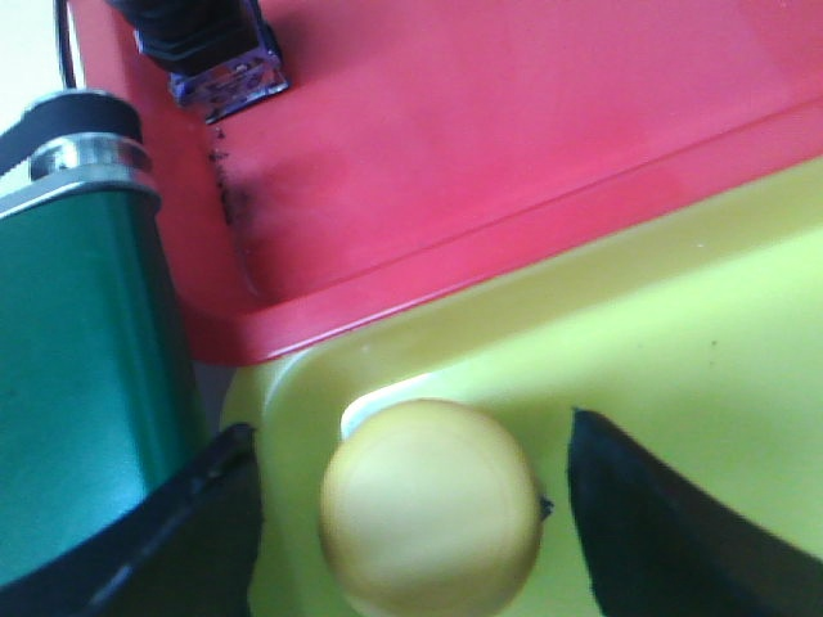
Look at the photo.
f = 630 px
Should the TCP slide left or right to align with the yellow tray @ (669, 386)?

Right

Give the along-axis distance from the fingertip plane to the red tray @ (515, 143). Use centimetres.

11.3 centimetres

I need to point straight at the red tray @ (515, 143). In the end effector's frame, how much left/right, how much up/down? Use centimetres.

Right by 3.1 centimetres and up by 4.4 centimetres

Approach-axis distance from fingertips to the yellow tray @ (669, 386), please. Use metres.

0.062 metres

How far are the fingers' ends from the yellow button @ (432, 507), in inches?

0.4 inches

